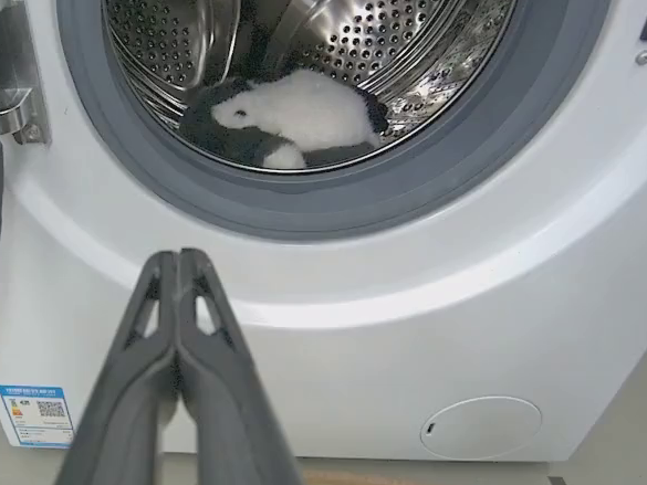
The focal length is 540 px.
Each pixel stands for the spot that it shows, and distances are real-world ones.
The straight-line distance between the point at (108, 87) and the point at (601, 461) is 67 centimetres.
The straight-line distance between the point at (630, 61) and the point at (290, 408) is 39 centimetres.
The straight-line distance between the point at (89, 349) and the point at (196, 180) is 19 centimetres.
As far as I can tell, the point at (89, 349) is 47 centimetres from the camera.
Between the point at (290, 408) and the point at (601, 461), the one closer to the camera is the point at (290, 408).
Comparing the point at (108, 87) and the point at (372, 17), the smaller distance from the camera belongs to the point at (108, 87).
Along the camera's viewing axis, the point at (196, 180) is 42 centimetres out.
